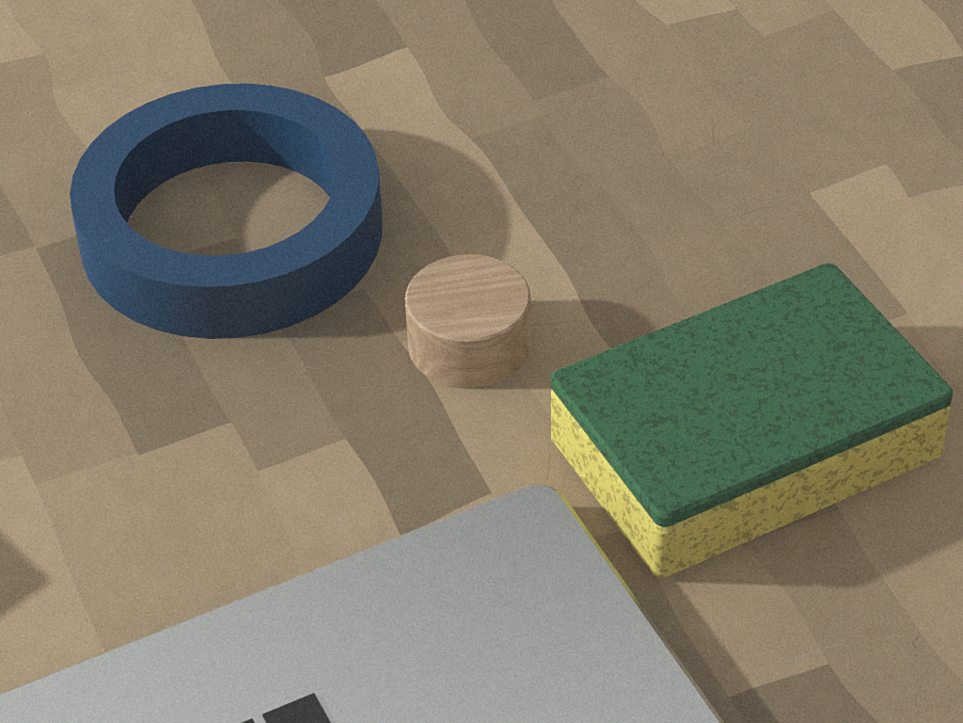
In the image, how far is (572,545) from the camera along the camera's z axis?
689mm

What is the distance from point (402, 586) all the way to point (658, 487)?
8.1 centimetres

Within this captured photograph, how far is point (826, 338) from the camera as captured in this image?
0.723m

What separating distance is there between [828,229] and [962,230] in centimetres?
4.7

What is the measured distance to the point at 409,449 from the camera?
734 millimetres

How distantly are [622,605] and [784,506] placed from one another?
0.064m

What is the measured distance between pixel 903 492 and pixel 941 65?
0.216 m

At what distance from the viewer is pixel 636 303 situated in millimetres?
779

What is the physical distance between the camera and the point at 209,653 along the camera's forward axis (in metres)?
0.664

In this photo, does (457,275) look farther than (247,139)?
No

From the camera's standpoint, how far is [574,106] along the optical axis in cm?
85.3

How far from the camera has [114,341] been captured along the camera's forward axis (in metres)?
0.772

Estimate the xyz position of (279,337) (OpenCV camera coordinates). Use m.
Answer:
(-0.068, -0.008, 0.771)

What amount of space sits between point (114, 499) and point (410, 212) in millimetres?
160

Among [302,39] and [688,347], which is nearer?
[688,347]

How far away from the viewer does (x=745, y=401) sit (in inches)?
27.73

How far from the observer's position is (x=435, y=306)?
2.452ft

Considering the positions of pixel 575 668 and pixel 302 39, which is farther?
pixel 302 39

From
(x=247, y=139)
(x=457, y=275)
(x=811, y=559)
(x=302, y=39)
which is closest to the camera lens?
(x=811, y=559)

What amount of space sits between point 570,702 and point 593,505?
8.5 centimetres

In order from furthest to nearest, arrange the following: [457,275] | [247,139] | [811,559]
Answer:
[247,139]
[457,275]
[811,559]

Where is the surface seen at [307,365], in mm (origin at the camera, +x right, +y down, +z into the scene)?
(-57, 1, 762)

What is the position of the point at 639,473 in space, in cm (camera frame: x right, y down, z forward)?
(4.7, 3.3, 68.4)
